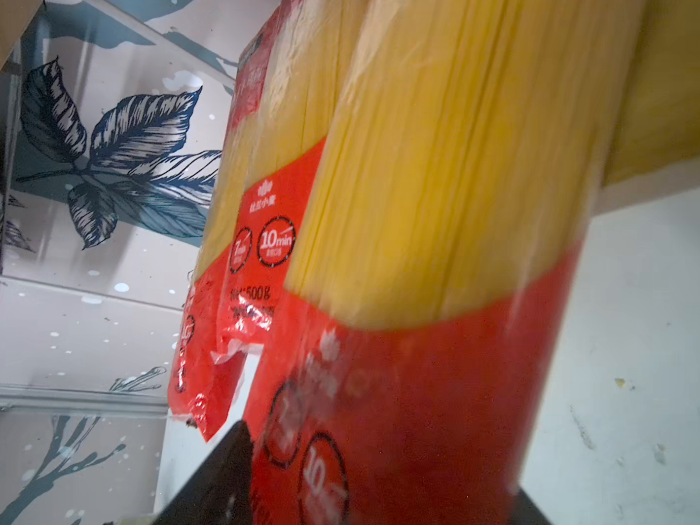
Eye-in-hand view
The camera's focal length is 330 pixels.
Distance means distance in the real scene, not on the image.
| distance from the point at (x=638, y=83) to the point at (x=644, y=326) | 0.166 m. |
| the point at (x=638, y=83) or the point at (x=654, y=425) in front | The point at (x=638, y=83). |
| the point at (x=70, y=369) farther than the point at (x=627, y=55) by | 0.688 m. |
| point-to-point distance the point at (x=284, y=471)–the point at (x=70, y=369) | 0.931 m. |
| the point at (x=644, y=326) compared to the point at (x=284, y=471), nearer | The point at (x=284, y=471). |
